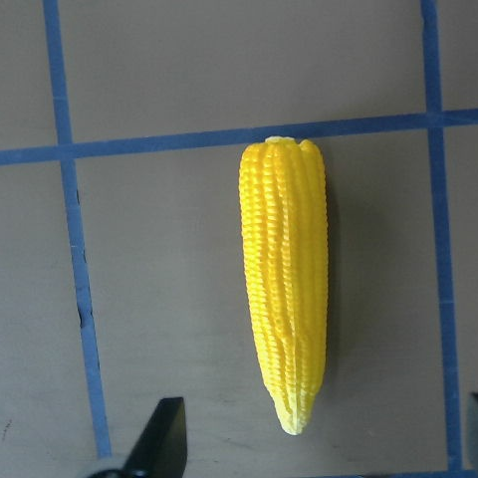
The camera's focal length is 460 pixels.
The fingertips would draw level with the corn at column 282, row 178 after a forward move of 10.7 centimetres.
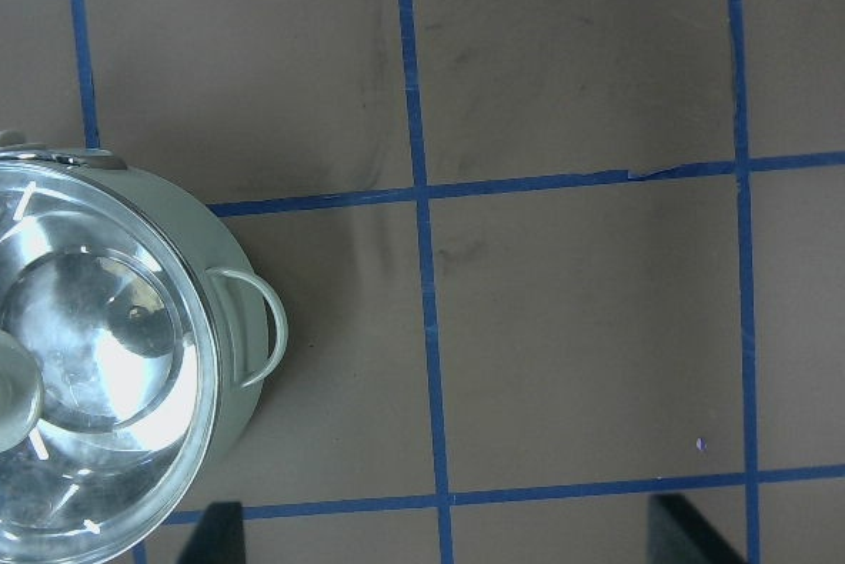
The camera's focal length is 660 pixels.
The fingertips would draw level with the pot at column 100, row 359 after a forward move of 30.2 centimetres.
